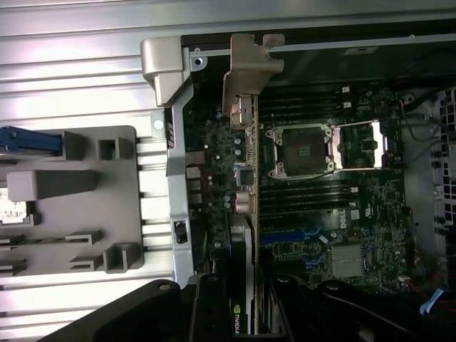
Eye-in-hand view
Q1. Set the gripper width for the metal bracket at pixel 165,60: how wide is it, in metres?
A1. ~0.041 metres.

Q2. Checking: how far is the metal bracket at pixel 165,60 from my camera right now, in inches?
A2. ~9.4 inches.

